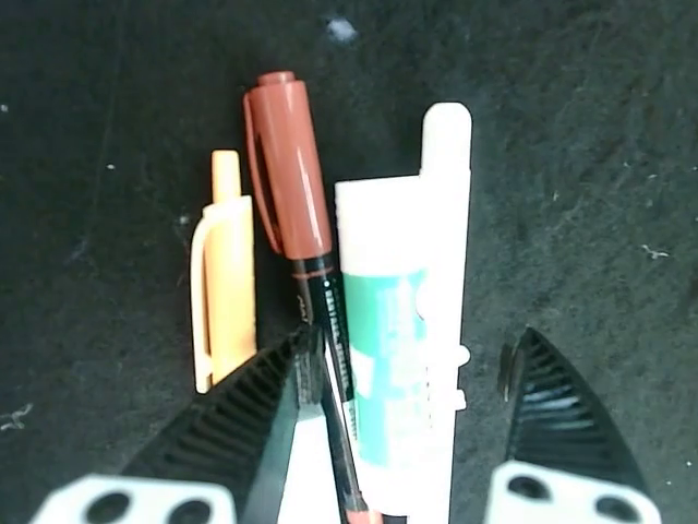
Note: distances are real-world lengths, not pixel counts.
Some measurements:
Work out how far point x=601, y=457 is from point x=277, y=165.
The actual distance between point x=601, y=457 and point x=277, y=165 is close to 8.2 centimeters.
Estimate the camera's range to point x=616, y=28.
Measured from the camera, point x=616, y=28 is 12.8 centimeters away.
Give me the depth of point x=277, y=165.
The range from the camera to point x=277, y=165 is 10.7 centimeters.
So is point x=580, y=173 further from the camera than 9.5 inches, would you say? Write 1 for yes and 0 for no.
0
